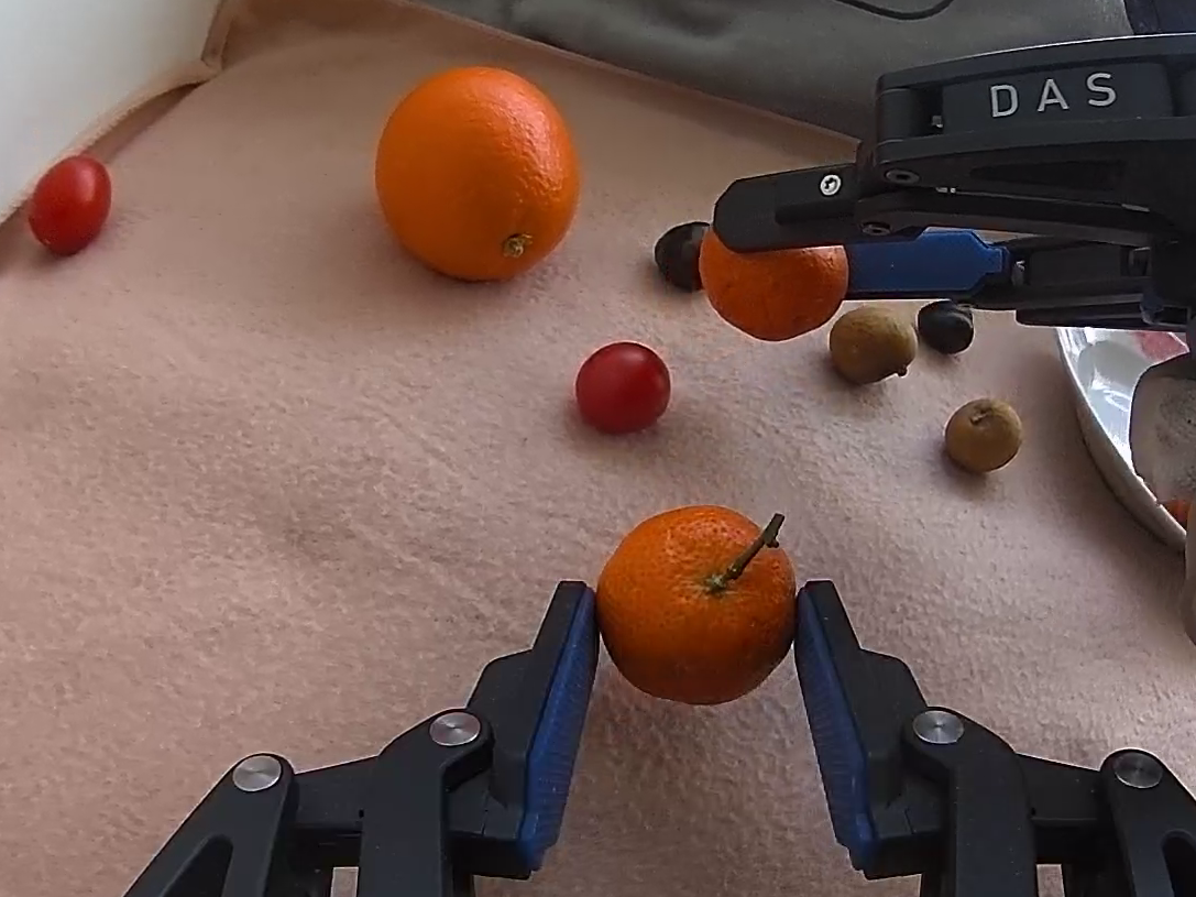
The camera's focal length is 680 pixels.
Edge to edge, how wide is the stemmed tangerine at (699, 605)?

Approximately 34 millimetres

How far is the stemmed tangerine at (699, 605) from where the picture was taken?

Approximately 107 millimetres

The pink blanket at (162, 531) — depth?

Approximately 112 millimetres

